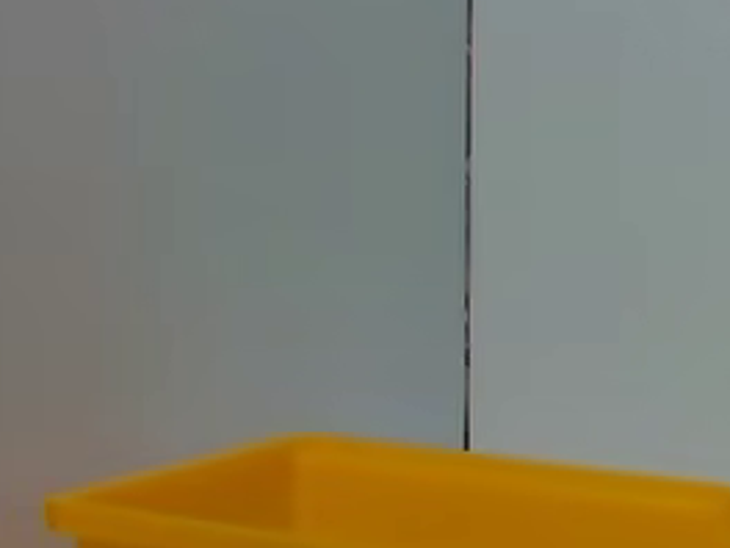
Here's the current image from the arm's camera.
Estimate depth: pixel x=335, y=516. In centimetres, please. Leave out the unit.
63.6

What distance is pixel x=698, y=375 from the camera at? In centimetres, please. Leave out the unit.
87.0

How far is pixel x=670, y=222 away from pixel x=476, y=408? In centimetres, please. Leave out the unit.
15.1

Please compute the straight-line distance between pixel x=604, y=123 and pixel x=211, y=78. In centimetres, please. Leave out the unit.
25.5

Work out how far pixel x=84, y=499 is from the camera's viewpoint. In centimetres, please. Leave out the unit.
54.0

